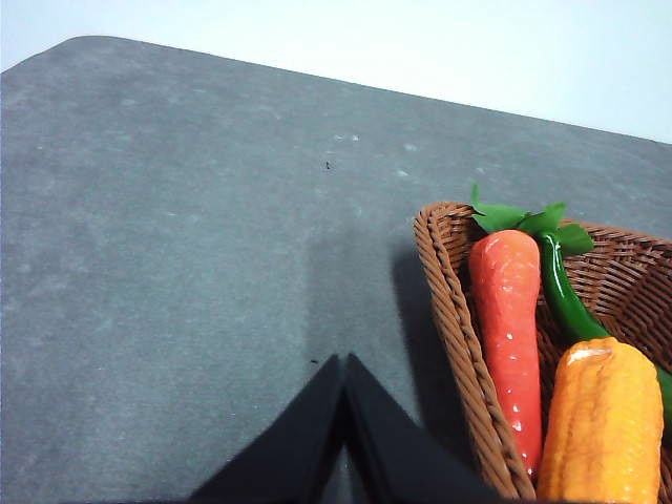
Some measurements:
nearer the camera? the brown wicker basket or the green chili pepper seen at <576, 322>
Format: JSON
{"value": "green chili pepper"}
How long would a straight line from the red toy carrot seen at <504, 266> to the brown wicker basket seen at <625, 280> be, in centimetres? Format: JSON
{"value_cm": 12.7}
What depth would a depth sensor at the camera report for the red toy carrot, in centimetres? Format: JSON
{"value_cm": 27.3}
